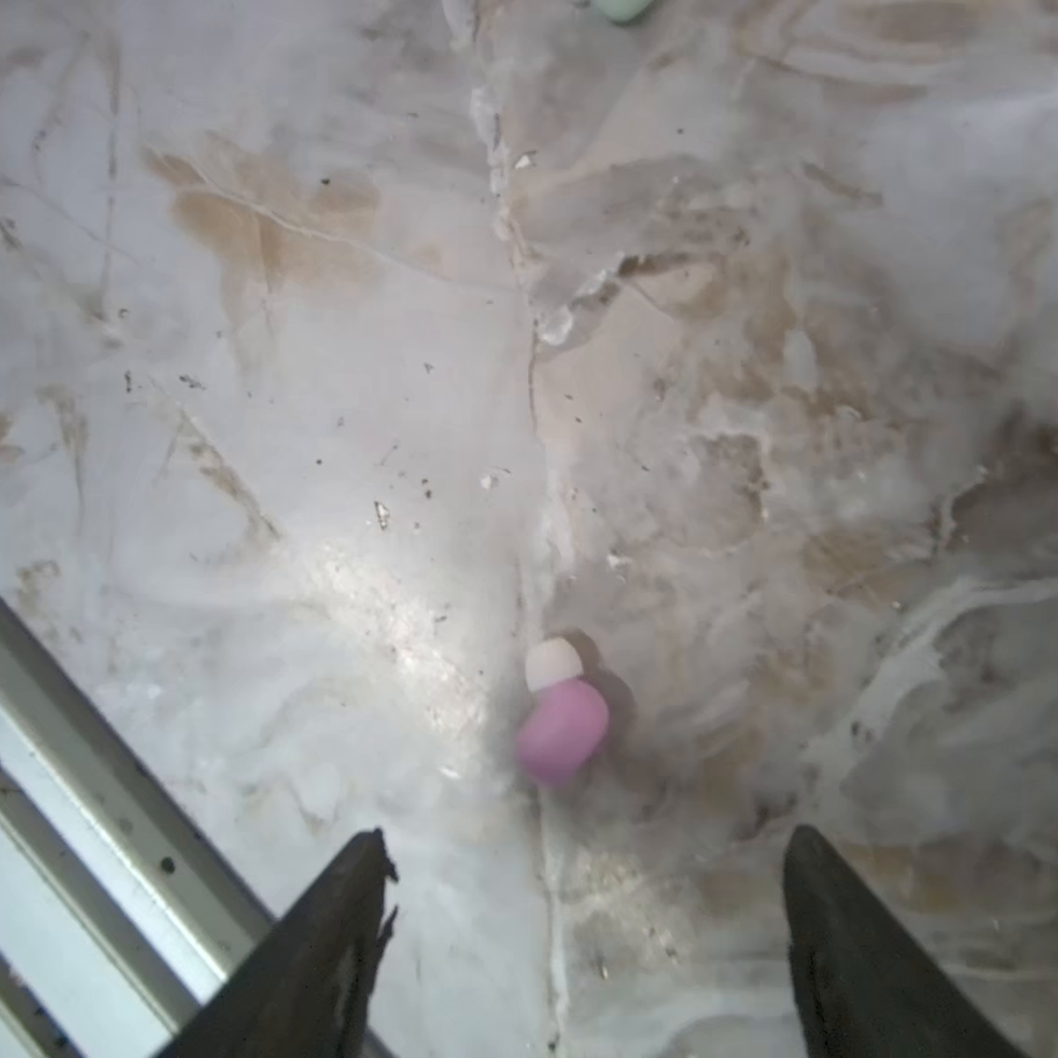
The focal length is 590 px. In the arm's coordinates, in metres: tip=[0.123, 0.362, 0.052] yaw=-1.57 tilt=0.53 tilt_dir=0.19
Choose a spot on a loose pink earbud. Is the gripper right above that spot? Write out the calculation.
Loose pink earbud: at (564, 733)
Where the gripper would land: (598, 776)
Error right in the image ≈ -0.006 m
Error up in the image ≈ 0.012 m
Image right, in the arm's axes = (cos(yaw), sin(yaw)) = (cos(-1.57), sin(-1.57)) = (0.001, -1.000)
Image up, in the arm's axes = (-sin(yaw), cos(yaw)) = (1.000, 0.001)
Move = error right · image right + error up · image up = -0.006 · (0.001, -1.000) + 0.012 · (1.000, 0.001) = (0.012, 0.006) m
New position = tip + move = (0.123, 0.362) + (0.012, 0.006) = (0.135, 0.368) m
Length of the move = √(0.012² + 0.006²) = 0.013 m
Lined up (within 0.02 m)? 0.013 < 0.02, so yes
